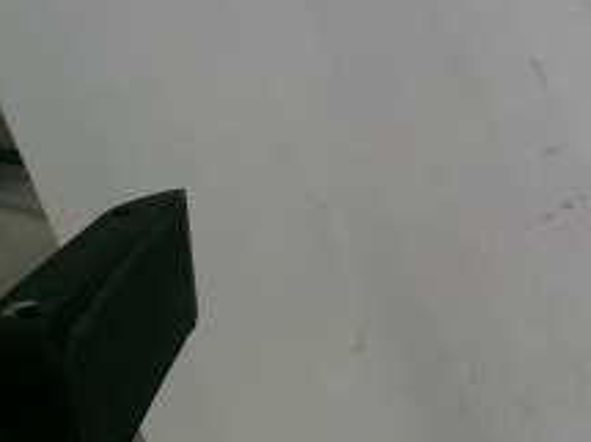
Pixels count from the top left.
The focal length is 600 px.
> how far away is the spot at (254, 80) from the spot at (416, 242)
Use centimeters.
10.8 cm.
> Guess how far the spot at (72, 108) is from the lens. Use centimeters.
28.9 cm.
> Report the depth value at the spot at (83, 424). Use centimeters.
7.1 cm.
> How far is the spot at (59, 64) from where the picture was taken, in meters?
0.292 m.
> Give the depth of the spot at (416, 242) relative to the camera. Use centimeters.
27.4 cm.
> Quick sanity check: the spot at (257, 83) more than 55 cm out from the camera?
No.
